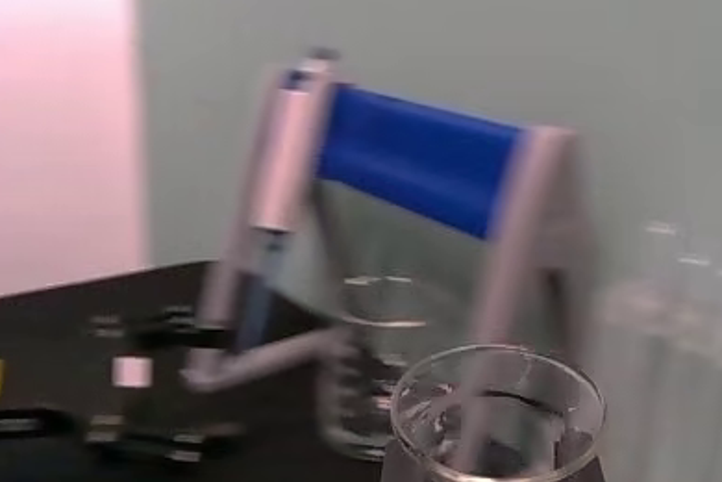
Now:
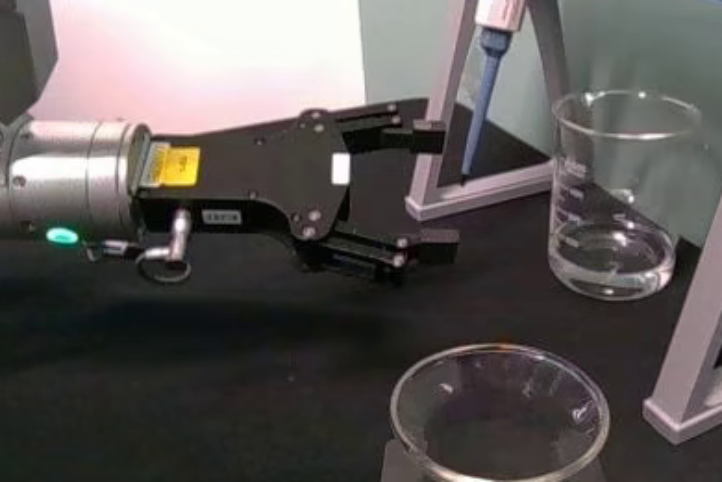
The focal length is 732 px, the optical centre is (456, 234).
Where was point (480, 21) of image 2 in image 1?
[258, 221]
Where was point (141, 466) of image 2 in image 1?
out of view
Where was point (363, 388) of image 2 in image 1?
out of view
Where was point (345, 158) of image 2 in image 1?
[137, 361]
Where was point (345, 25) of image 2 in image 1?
[125, 184]
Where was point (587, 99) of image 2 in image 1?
[358, 283]
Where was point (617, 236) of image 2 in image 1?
[383, 404]
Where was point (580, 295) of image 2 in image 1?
[353, 458]
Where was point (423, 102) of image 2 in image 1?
[206, 268]
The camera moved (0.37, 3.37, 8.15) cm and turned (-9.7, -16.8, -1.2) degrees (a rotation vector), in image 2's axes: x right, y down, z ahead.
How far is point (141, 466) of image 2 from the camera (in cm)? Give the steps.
In image 1: out of view, so can't triangulate
Depth ≈ 35.4 cm
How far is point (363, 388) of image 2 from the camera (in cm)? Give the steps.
In image 1: out of view, so can't triangulate
Depth ≈ 40.3 cm
